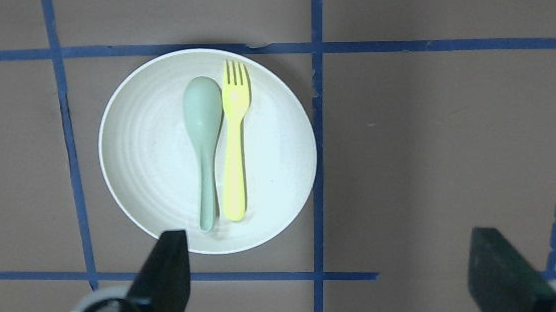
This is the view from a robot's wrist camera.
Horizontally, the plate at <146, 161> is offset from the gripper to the left.
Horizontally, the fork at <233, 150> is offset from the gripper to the left.
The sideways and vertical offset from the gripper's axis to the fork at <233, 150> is 75mm left and 41mm down.
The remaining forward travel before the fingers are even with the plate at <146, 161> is 291mm.
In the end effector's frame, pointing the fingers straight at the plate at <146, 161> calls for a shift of 163mm left and 55mm down.
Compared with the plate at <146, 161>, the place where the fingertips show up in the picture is lower.
